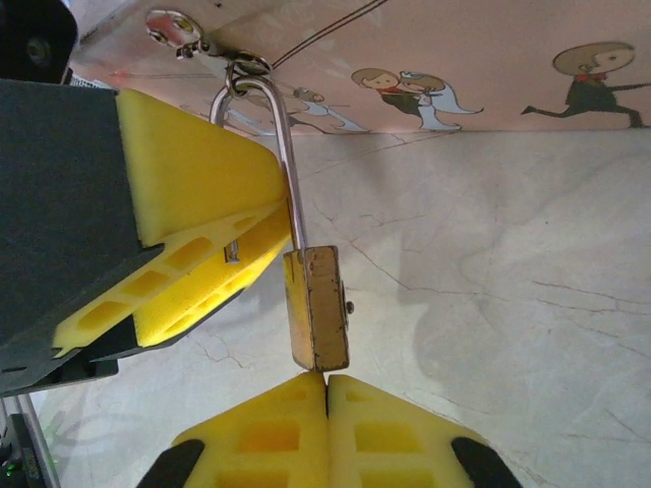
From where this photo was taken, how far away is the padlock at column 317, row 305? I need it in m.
Roughly 0.084 m.
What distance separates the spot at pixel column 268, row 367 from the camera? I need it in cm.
Roughly 16.3 cm.
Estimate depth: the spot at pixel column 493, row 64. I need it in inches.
Roughly 3.2 in.
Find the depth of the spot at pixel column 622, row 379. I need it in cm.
Roughly 8.5 cm.
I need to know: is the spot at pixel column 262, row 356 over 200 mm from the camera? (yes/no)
No.
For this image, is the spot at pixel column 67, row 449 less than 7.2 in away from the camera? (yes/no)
No.
